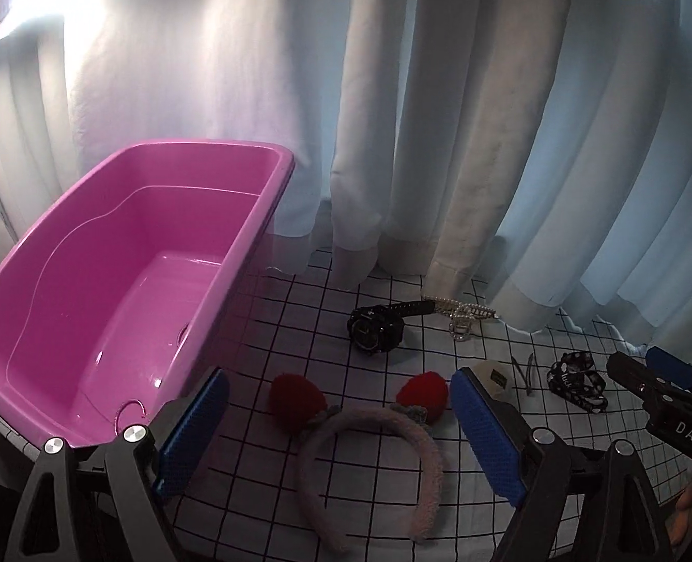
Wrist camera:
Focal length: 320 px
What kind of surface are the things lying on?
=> A white cloth with a black grid pattern
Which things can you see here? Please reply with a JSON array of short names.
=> ["pink plastic tub", "pink headband with red decorations", "black wristwatch", "beaded chain", "round beige item", "black and white patterned item", "grid-patterned cloth", "pale curtains", "black and blue grippers"]
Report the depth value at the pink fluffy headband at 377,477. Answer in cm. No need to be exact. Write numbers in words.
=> Twenty-eight centimetres
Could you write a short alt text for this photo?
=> A pink plastic tub sits beside a fuzzy pink headband and small accessories on a grid-patterned cloth in front of pale curtains.
